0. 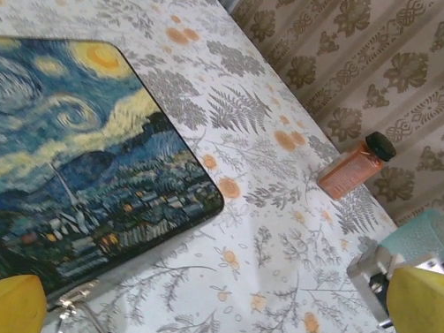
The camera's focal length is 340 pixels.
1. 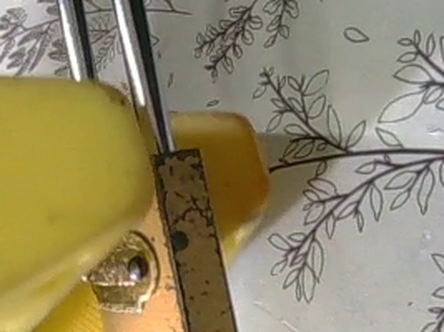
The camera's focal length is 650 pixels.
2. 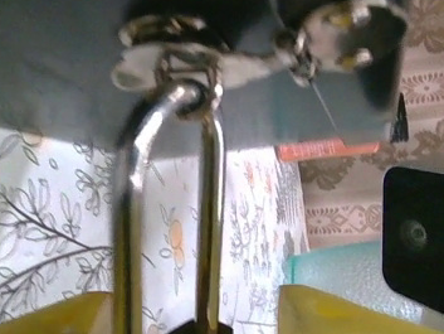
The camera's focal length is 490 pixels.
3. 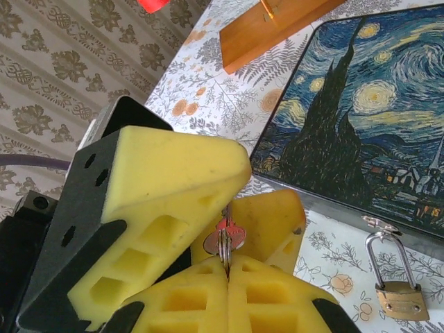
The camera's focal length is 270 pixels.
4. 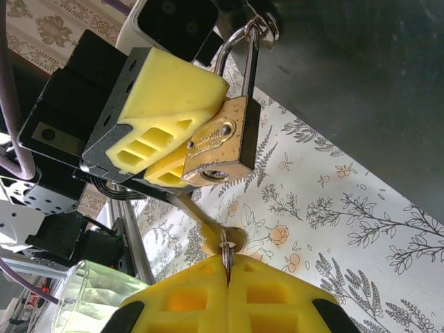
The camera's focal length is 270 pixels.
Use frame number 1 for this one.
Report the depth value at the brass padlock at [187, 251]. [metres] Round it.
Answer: around 0.08 m
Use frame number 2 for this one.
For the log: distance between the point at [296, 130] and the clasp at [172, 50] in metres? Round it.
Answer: around 0.06 m
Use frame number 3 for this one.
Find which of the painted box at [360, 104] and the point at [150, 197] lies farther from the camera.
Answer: the painted box at [360, 104]
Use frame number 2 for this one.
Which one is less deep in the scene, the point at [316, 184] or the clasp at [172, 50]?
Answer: the clasp at [172, 50]
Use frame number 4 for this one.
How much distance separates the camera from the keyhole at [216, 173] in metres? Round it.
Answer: around 0.09 m
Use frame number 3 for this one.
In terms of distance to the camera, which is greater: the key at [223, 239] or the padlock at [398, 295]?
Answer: the padlock
